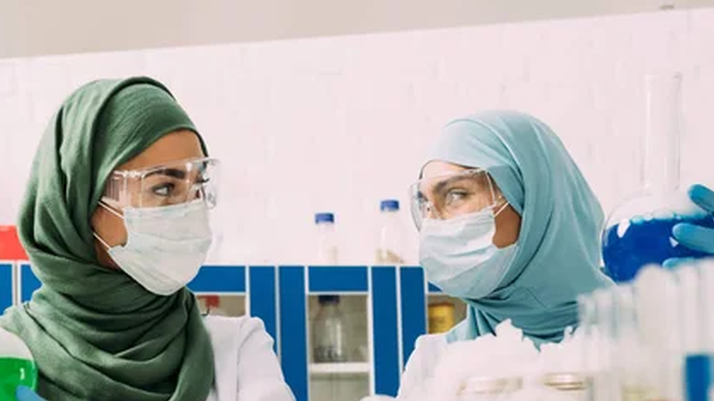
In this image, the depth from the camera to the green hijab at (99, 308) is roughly 1.88 m.
